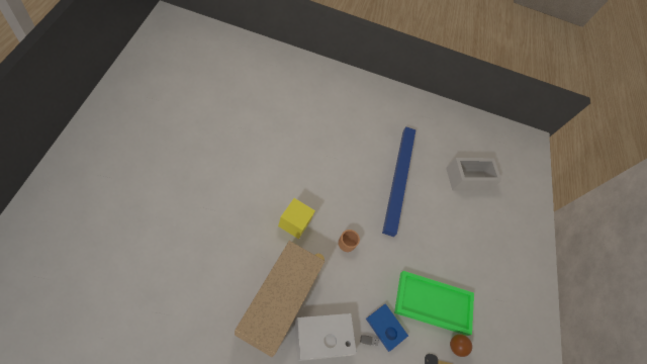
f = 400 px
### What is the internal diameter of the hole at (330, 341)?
2.3 cm.

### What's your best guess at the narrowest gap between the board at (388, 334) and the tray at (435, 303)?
0.7 cm.

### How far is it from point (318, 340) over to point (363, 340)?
9.0 cm.

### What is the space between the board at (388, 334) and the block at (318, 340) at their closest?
3.6 cm.

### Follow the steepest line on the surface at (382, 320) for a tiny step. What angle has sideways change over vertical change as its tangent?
90°.

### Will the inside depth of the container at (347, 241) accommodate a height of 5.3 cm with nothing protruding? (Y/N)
N.

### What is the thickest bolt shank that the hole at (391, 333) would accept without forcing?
2.3 cm.

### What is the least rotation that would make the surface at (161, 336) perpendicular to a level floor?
90°.

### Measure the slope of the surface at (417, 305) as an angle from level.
1°.

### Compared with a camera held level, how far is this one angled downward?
60°.

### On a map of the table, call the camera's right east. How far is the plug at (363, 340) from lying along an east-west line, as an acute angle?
10°.

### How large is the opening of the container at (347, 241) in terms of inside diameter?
3.2 cm.

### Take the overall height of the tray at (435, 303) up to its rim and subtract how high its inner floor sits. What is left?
0.9 cm.

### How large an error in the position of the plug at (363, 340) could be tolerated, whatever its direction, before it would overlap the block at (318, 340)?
1.9 cm.

